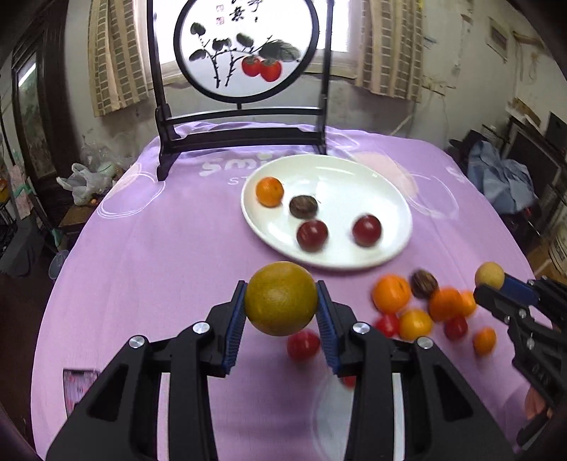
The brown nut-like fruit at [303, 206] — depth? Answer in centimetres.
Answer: approximately 30.2 centimetres
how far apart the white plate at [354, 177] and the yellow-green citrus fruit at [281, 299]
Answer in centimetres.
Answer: approximately 34.0 centimetres
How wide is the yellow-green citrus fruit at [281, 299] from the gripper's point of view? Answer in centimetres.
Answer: approximately 3.6 centimetres
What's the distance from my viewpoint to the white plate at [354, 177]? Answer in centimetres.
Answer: approximately 37.7 centimetres
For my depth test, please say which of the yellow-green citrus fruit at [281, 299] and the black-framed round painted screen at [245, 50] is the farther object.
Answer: the black-framed round painted screen
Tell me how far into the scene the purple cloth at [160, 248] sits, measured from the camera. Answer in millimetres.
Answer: approximately 272 millimetres
